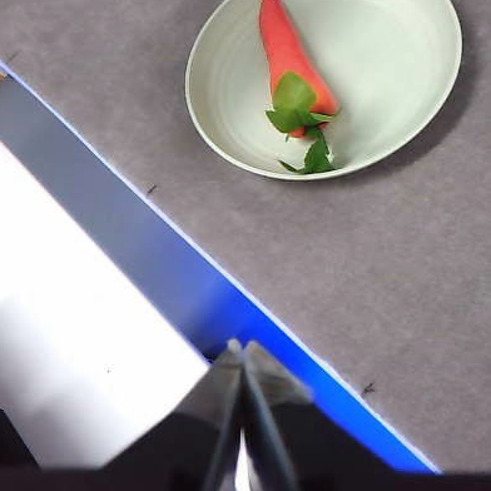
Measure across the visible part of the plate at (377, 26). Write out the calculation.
Actual span ≈ 19.7 cm
Opposite edges: (188, 66), (459, 66)
Span in pixels = 459 - 188 = 271 px
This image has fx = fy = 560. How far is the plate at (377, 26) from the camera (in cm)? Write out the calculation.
Distance from the camera = focal length * actual span / span in pixels = 560 * 19.7 / 271 = 40.7 cm
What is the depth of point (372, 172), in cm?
39.2
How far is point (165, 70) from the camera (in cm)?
47.7
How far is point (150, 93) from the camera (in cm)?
47.2
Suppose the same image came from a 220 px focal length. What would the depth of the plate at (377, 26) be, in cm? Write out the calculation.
Distance from the camera = focal length * actual span / span in pixels = 220 * 19.7 / 271 = 16.0 cm
